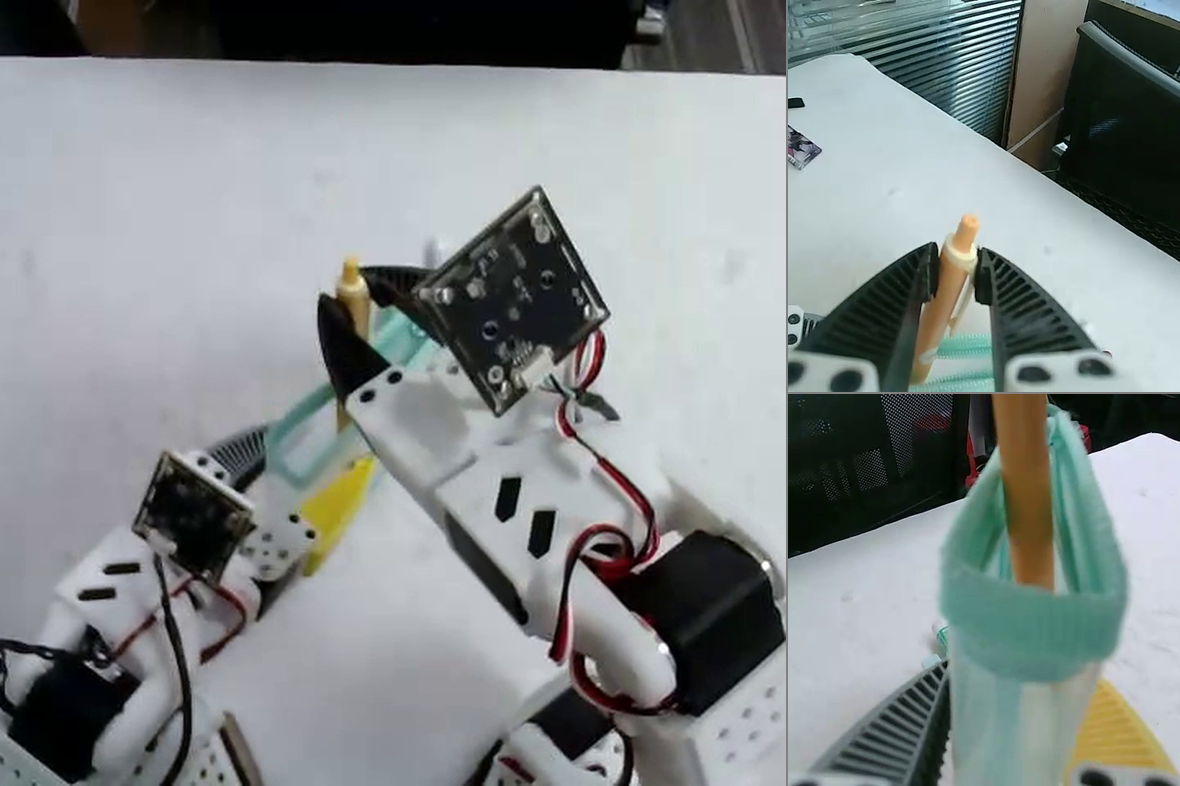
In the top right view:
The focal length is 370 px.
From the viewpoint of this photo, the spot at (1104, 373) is 7.5 cm away.
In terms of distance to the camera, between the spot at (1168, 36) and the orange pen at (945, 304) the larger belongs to the spot at (1168, 36).
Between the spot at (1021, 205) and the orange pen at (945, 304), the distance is 41.0 cm.
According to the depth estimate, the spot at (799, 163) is 50.7 cm from the camera.
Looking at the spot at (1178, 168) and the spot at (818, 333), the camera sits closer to the spot at (818, 333).
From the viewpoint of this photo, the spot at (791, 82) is 64.6 cm away.
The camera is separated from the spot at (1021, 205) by 54.2 cm.
